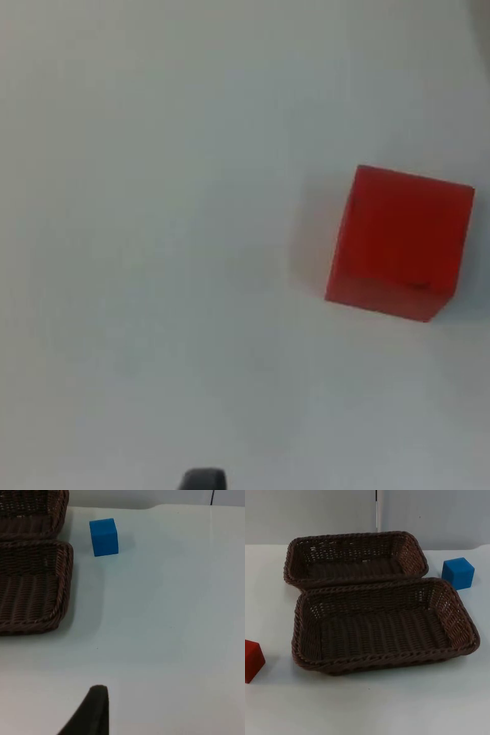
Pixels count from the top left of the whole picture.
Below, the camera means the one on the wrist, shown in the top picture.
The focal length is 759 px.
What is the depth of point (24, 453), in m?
0.343
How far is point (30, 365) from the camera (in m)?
0.352
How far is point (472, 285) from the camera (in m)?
0.358
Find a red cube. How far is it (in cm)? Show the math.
Position in the image: (401, 242)
Endpoints: (385, 313), (416, 174)
Apparent size = sqrt((416 - 385)^2 + (313 - 174)^2) = 142 px
True size ≈ 6.4 cm
Distance = focal length * true size / apparent size = 759 * 6.4 / 142 = 34.2 cm
